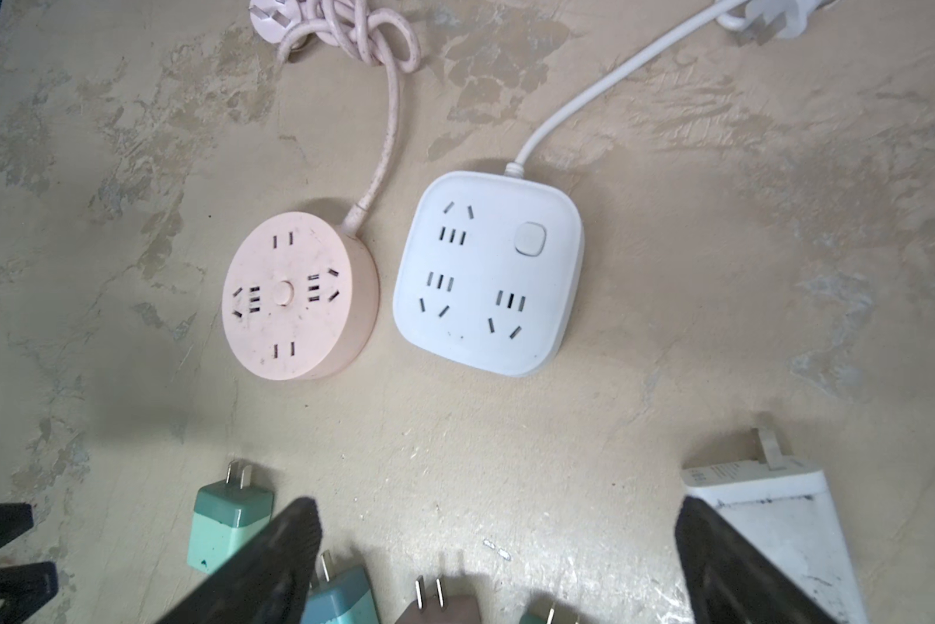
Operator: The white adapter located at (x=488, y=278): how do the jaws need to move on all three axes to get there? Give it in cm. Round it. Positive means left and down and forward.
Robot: [0, 0, 13]
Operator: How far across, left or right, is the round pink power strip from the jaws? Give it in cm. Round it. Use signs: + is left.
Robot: 12
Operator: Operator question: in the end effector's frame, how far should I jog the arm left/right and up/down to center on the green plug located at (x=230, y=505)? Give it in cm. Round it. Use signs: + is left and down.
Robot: [16, 13]
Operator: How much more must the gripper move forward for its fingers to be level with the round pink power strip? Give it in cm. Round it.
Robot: 16
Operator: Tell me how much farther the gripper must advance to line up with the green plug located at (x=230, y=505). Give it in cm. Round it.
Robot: 10
